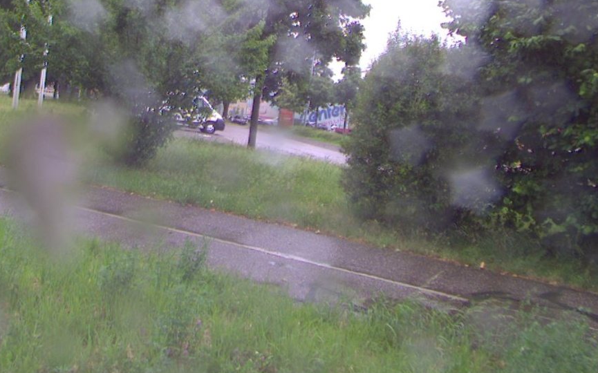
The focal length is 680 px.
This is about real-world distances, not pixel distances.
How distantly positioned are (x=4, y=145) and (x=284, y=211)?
6873 millimetres

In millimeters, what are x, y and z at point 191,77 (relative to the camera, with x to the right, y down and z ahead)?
(-2134, -2078, 13305)

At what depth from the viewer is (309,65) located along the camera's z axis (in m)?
19.0

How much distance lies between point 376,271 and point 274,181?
4652 mm

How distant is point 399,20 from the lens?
10652 mm

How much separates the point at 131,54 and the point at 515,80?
23.1 feet

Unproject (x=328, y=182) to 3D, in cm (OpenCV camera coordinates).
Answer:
(54, -9, 1361)

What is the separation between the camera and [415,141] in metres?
10.1

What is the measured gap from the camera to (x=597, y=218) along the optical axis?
8.70 metres

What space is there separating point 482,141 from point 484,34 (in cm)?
137

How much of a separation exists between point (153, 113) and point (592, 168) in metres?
7.82

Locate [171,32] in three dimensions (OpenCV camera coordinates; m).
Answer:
(-2.39, -2.76, 12.40)

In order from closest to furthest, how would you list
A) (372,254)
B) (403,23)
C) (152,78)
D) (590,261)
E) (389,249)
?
1. (372,254)
2. (389,249)
3. (590,261)
4. (403,23)
5. (152,78)

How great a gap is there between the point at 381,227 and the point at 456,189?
3.89 ft

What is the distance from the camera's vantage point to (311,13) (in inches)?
758

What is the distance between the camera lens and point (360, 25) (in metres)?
21.4

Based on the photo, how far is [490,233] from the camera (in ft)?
36.2

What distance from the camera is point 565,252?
932cm

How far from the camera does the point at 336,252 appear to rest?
28.0 ft

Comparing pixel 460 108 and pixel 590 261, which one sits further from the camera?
pixel 590 261

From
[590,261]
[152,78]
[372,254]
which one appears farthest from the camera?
[152,78]

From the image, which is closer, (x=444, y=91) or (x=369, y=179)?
(x=444, y=91)

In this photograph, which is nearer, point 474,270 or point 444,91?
point 474,270
